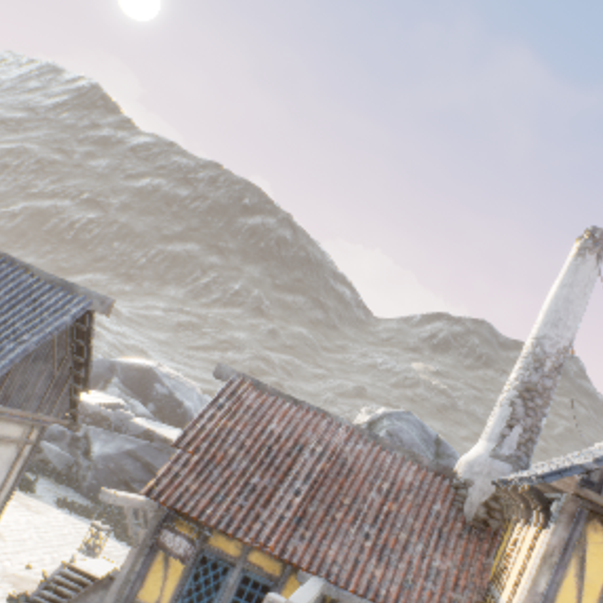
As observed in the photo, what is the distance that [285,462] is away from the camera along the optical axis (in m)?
13.8

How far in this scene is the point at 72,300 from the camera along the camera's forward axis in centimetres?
1557

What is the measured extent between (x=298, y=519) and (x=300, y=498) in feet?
1.34

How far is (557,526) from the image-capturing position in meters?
8.83

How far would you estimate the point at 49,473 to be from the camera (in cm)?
2577

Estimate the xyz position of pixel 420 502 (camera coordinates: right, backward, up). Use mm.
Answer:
(2506, -13419, -4262)

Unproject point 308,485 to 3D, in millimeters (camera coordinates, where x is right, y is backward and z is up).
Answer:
(186, -13157, -3760)

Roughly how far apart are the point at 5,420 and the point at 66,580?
3657 millimetres

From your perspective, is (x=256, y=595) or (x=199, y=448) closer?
(x=256, y=595)

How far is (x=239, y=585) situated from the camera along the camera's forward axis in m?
12.2

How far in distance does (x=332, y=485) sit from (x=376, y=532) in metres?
1.37

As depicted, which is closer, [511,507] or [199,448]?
[511,507]

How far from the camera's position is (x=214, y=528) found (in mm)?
12226

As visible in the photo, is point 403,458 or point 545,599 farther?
point 403,458

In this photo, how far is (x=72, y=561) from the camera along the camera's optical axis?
14.3 metres

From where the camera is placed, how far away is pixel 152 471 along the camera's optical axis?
1019 inches

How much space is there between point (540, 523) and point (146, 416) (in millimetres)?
27474

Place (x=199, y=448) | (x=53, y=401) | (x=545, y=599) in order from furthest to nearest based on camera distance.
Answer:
(x=53, y=401), (x=199, y=448), (x=545, y=599)

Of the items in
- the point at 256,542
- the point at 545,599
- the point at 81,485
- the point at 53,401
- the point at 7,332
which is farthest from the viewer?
the point at 81,485

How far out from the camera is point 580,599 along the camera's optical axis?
8.47 meters

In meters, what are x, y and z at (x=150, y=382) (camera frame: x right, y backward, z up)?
(-7.94, -37.60, -4.74)

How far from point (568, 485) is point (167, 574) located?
7.89 meters

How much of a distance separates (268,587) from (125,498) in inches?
121
